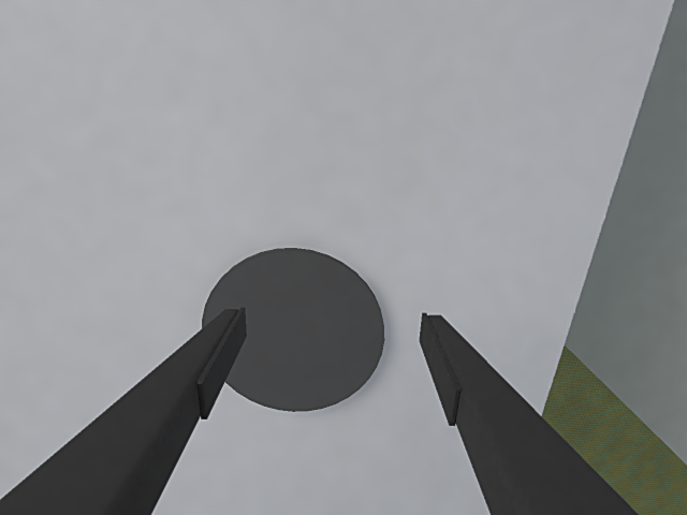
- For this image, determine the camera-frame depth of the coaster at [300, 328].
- 212 mm.
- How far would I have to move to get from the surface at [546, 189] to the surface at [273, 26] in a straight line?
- 152 mm.
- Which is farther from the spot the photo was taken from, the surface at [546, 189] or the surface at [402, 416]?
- The surface at [402, 416].
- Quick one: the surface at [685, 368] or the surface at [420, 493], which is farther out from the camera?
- The surface at [685, 368].
